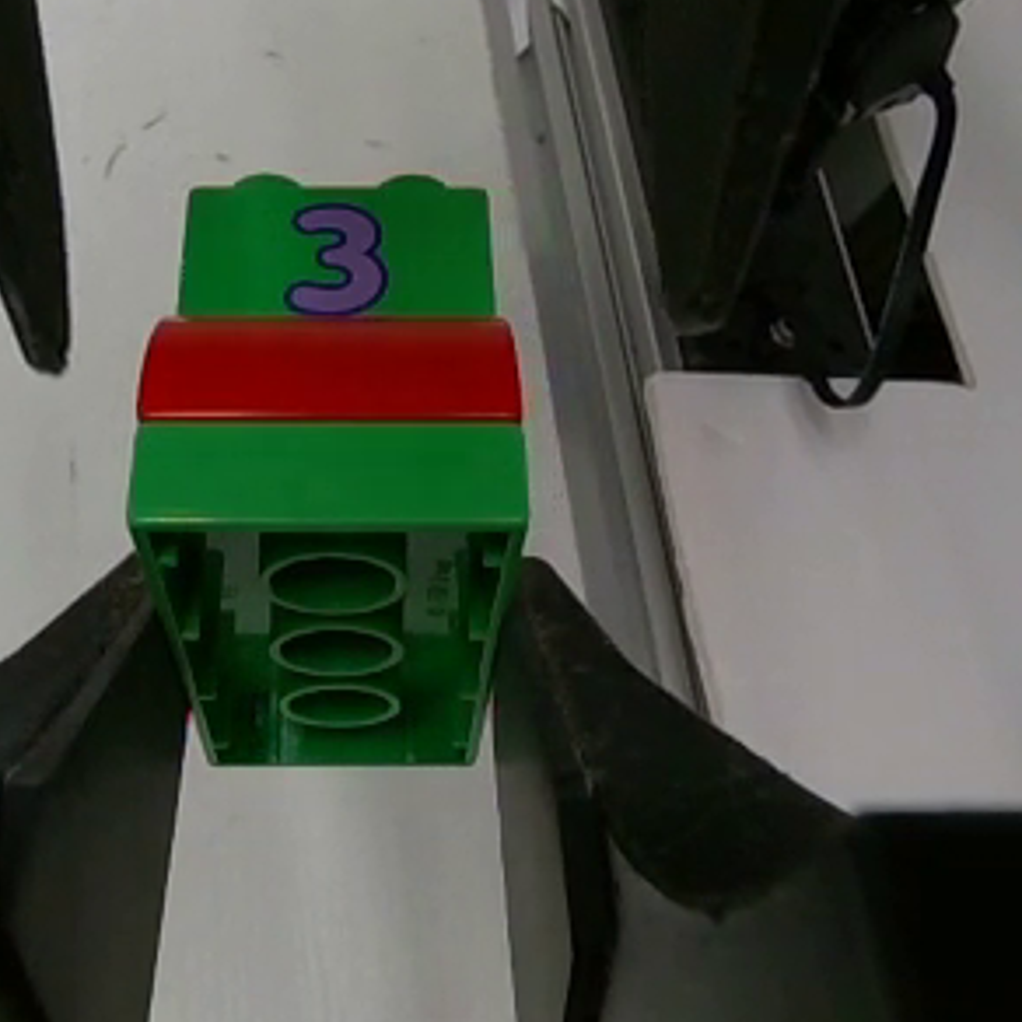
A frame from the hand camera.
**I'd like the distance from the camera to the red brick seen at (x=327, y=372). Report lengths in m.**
~0.118 m

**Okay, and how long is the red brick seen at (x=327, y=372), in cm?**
~3.2 cm

